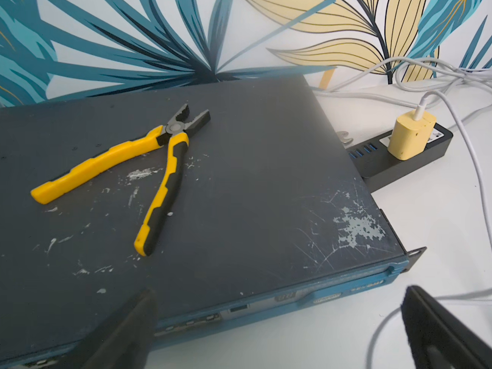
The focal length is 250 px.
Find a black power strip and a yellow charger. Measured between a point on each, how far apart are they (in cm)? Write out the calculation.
Black power strip: pixel (381, 168), depth: about 29.0 cm
Yellow charger: pixel (411, 132), depth: about 27.3 cm
Gap across the image: about 4.5 cm
Depth gap = 29.0 - 27.3 = 1.7 cm
Distance = sqrt(gap across the image^2 + depth gap^2) = sqrt(4.5^2 + 1.7^2) = 4.8 cm
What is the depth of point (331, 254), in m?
0.201
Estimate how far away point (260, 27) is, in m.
0.400
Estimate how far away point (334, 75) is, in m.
0.486
